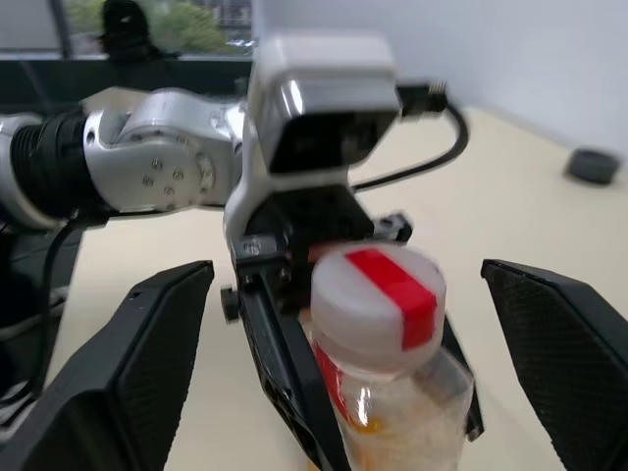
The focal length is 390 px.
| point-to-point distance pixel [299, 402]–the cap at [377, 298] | 1.6 inches |
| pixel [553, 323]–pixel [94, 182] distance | 8.8 inches |
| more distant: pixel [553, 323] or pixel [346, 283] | pixel [346, 283] |
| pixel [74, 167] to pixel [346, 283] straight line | 7.4 inches |
